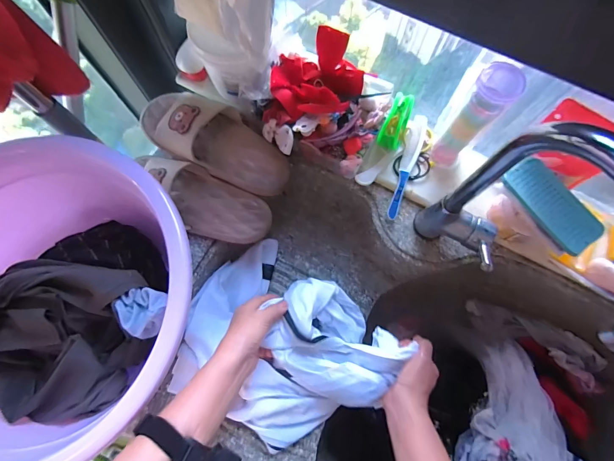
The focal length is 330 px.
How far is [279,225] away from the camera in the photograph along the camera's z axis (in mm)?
642

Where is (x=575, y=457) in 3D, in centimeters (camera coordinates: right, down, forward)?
(45.1, 38.1, 56.2)

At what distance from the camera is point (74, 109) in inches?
19.33

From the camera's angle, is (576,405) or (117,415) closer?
(117,415)

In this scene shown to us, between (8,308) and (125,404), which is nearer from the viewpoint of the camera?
(125,404)

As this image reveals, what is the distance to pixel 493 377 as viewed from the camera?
62.1 centimetres

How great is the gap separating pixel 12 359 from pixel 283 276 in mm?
390

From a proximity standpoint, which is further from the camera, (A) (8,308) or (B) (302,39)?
(B) (302,39)

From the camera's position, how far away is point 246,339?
16.34 inches

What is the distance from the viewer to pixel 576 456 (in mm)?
563

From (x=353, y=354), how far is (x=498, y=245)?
0.982 feet

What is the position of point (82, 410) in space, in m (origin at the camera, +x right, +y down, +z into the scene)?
(-0.272, 0.218, 0.405)

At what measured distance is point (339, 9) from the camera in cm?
52.3

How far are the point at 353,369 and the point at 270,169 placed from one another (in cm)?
32.4

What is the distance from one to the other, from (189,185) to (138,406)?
1.113 ft

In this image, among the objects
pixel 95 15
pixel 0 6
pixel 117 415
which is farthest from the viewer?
pixel 95 15

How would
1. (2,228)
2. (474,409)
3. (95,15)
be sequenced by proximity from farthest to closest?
(474,409)
(95,15)
(2,228)

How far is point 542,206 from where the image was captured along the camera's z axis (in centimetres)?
46.0

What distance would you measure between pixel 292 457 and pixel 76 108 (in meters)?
0.603

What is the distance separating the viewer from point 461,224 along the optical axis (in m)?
0.490

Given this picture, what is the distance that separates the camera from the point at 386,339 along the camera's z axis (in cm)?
51.8

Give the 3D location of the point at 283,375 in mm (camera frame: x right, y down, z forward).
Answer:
(-33, 209, 483)

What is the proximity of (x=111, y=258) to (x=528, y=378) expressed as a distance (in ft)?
2.360
